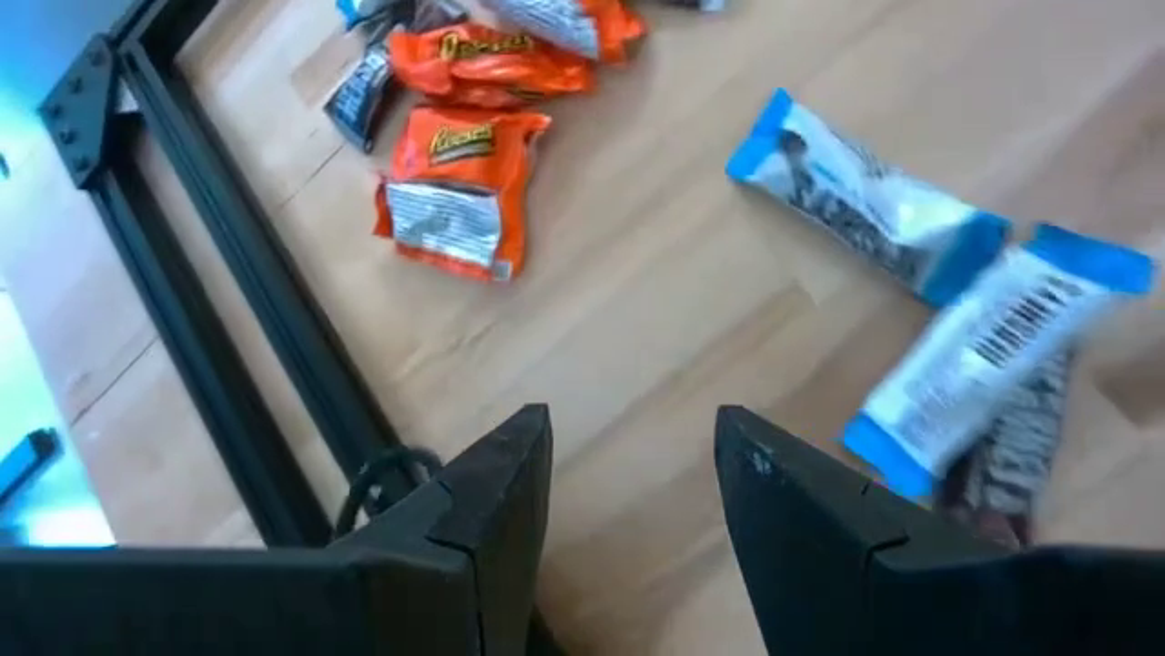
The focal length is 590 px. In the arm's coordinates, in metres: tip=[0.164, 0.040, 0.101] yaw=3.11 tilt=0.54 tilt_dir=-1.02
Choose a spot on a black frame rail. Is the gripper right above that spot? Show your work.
Black frame rail: pixel (215, 369)
Spot straight below the gripper: (714, 411)
Offset right in the picture ≈ -0.234 m
Offset up in the picture ≈ 0.020 m
Picture right, in the arm's axes = (cos(yaw), sin(yaw)) = (cos(3.11), sin(3.11)) = (-1.000, 0.032)
Picture up, in the arm's axes = (-sin(yaw), cos(yaw)) = (-0.032, -1.000)
Move = offset right · picture right + offset up · picture up = -0.234 · (-1.000, 0.032) + 0.020 · (-0.032, -1.000) = (0.233, -0.027) m
Target = tip + move = (0.164, 0.040) + (0.233, -0.027) = (0.397, 0.013) m
Distance to move = √(0.233² + (-0.027)²) = 0.235 m
Lined up (within 0.02 m)? 0.235 ≥ 0.02, so no
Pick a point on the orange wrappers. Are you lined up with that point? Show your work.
Orange wrappers: pixel (461, 179)
Spot straight below the gripper: (714, 411)
Offset right in the picture ≈ -0.099 m
Offset up in the picture ≈ 0.096 m
Picture right, in the arm's axes = (cos(yaw), sin(yaw)) = (cos(3.11), sin(3.11)) = (-1.000, 0.032)
Picture up, in the arm's axes = (-sin(yaw), cos(yaw)) = (-0.032, -1.000)
Move = offset right · picture right + offset up · picture up = -0.099 · (-1.000, 0.032) + 0.096 · (-0.032, -1.000) = (0.096, -0.099) m
Target = tip + move = (0.164, 0.040) + (0.096, -0.099) = (0.260, -0.059) m
Distance to move = √(0.096² + (-0.099)²) = 0.138 m
Lined up (within 0.02 m)? 0.138 ≥ 0.02, so no
